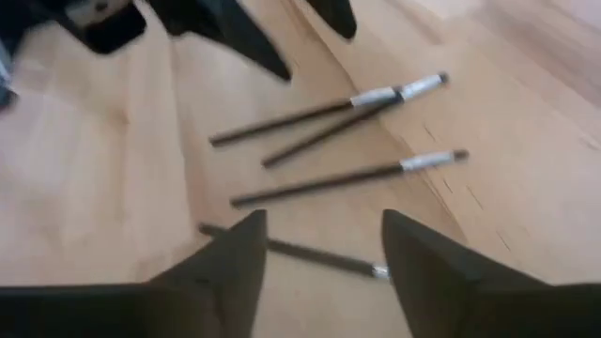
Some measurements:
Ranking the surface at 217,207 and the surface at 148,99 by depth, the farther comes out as the surface at 148,99.
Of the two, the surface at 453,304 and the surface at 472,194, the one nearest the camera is the surface at 453,304.
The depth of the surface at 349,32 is 145 millimeters.
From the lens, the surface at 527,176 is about 163 millimeters away.
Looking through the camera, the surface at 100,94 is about 294 millimeters away.
